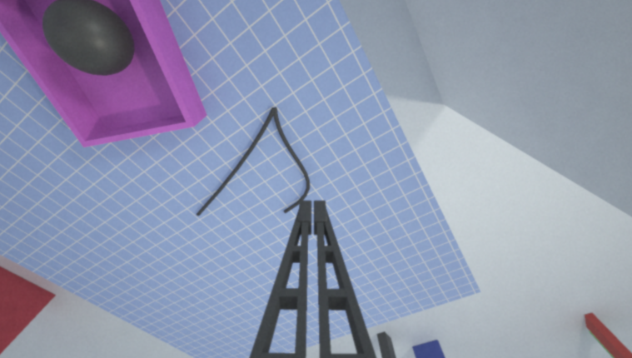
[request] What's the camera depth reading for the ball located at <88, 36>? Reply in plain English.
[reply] About 8.1 inches.
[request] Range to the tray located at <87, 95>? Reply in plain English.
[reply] Somewhere near 11.4 inches.
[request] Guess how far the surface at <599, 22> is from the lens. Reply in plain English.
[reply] It's roughly 13.9 inches from the lens.
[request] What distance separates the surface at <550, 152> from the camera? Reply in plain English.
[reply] About 24.0 inches.
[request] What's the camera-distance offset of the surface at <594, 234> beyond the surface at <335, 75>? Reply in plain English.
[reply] 51.4 inches farther.
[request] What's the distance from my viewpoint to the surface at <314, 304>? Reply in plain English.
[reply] The camera is 21.0 inches from the surface at <314, 304>.
